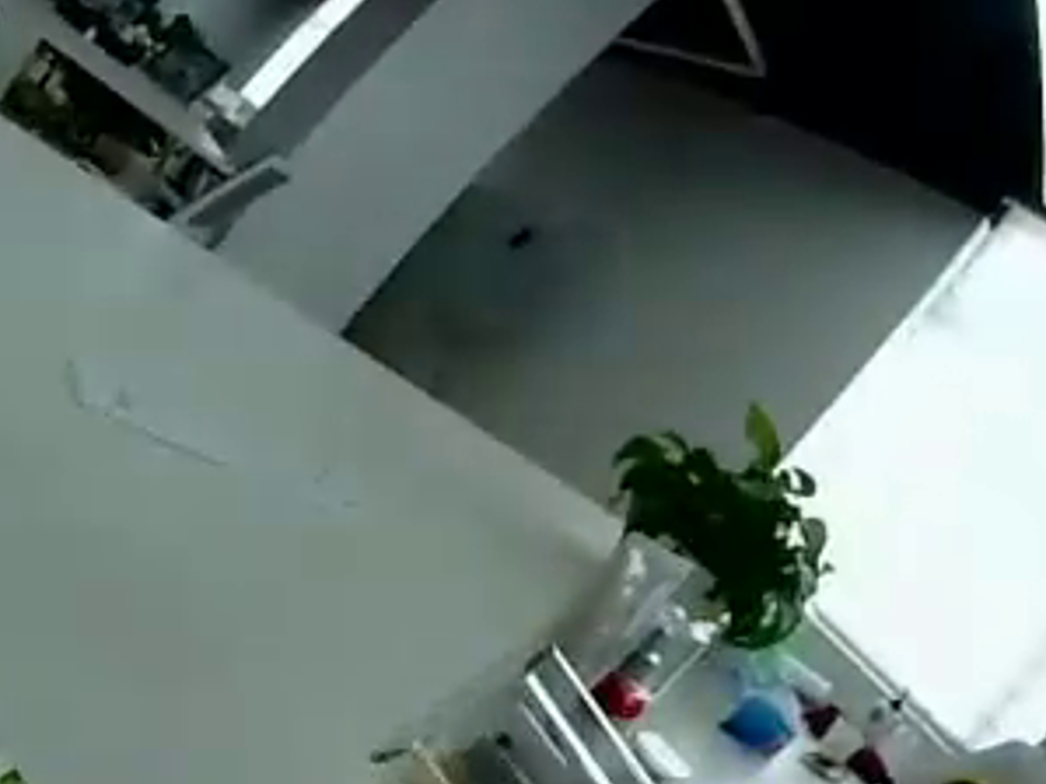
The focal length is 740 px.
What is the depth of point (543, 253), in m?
3.495
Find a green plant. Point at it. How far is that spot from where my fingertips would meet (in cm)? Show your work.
Where the fingertips would meet: pixel (581, 758), depth ~ 12.4 cm
Green plant: pixel (729, 523), depth ~ 106.3 cm
Ahead = object depth - fingertip depth = 106.3 - 12.4 = 93.9 cm
Right of the fingertips ~ 19.6 cm
Down from the fingertips ~ 2.4 cm
Straight-line distance = sqrt(ahead**2 + right**2 + down**2) = sqrt(93.9**2 + 19.6**2 + 2.4**2) = 96.0 cm
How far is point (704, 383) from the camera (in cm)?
293.5
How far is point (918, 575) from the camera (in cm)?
239.8
